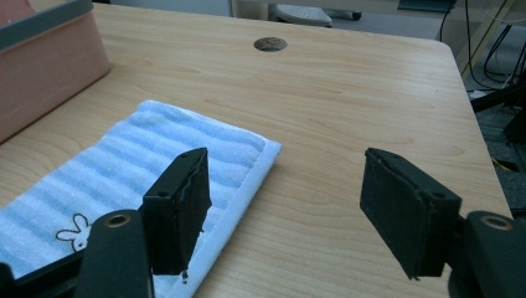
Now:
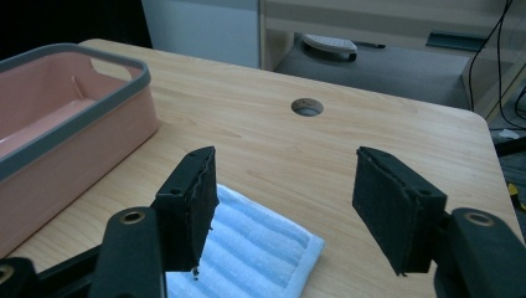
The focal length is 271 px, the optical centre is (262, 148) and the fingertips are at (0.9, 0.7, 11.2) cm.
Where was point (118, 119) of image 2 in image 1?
[56, 46]
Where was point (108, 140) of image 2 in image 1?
[47, 70]
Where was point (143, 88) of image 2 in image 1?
[84, 14]
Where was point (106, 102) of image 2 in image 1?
[35, 20]
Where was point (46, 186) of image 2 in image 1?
out of view
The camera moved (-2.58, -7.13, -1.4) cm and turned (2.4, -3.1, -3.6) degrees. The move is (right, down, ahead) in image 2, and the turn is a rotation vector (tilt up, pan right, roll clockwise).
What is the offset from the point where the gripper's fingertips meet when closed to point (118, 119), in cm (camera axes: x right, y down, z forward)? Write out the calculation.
Match in image 1: (56, 46)
Lens distortion: small
With the camera's turn undone = (56, 46) rotated by (-2.4, 3.1, 3.6) degrees = (87, 51)
Parallax in y = 51 - 119 = -68 px
Pixels from centre = 51 - 148 = -97 px
Depth = (focal length * move down - pixels from centre * move ahead) / parallax = (271 * (-7.13) - (-97) * (-1.4)) / (-68) = (-1932.23 - 135.8) / (-68) = -2068.03 / (-68) = 30.4 cm
Right of the camera: about -16.3 cm
Down from the camera: about -3.3 cm
From the fingertips = (right, down, depth) - fingertips = (-16.3, -3.3, 30.4) - (0.9, 0.7, 11.2) = (-17.2, -4.0, 19.2) cm
Is that point where the fingertips would close? no
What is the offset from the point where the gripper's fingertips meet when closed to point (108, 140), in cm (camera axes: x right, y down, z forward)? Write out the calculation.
Match in image 1: (47, 70)
Lens distortion: small
With the camera's turn undone = (47, 70) rotated by (-2.4, 3.1, 3.6) degrees = (77, 73)
Parallax in y = 73 - 140 = -67 px
Pixels from centre = 73 - 148 = -75 px
Depth = (focal length * move down - pixels from centre * move ahead) / parallax = (271 * (-7.13) - (-75) * (-1.4)) / (-67) = (-1932.23 - 105) / (-67) = -2037.23 / (-67) = 30.4 cm
Right of the camera = (x - centre x) * depth / focal length = (108 - 262) * 30.4 / 271 = -17.3 cm
Down from the camera = (y - centre y) * depth / focal length = (140 - 148) * 30.4 / 271 = -0.9 cm
From the fingertips = (right, down, depth) - fingertips = (-17.3, -0.9, 30.4) - (0.9, 0.7, 11.2) = (-18.2, -1.6, 19.2) cm
Is that point where the fingertips would close? no
